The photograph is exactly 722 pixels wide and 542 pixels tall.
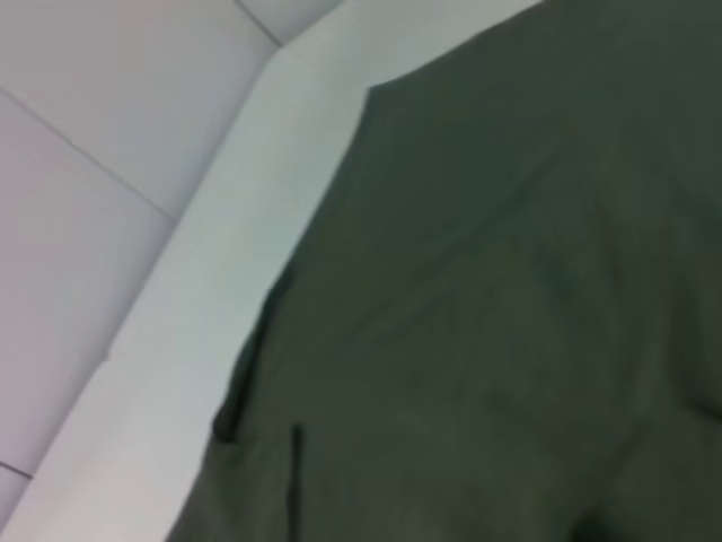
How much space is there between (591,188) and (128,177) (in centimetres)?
73.2

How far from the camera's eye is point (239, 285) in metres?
0.696

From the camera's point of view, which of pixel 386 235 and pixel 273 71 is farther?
pixel 273 71

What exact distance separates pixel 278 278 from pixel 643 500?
41.4 cm

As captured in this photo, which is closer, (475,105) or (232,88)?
(475,105)

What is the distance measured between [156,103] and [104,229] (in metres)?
0.211

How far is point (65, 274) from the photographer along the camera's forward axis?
0.888 m

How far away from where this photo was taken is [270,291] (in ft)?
2.028

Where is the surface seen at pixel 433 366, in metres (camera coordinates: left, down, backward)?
(-0.040, 0.055, -0.409)

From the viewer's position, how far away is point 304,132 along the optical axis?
0.829m

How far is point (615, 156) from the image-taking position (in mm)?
409

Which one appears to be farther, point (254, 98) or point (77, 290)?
point (254, 98)

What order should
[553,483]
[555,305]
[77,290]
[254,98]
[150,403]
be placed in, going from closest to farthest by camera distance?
1. [553,483]
2. [555,305]
3. [150,403]
4. [77,290]
5. [254,98]

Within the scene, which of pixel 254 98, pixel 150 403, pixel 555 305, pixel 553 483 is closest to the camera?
pixel 553 483

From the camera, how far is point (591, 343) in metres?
0.338

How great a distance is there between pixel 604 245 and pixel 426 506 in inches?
6.58

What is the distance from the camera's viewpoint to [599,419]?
1.011 ft

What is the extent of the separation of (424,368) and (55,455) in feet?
1.822

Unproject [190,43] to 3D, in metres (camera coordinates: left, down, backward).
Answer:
(0.272, -0.355, -1.057)

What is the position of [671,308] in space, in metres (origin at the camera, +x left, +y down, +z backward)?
(-0.140, 0.016, -0.317)

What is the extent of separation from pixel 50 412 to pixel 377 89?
0.557 meters

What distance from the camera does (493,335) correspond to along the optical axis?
38.9 cm

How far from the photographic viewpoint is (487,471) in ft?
1.096
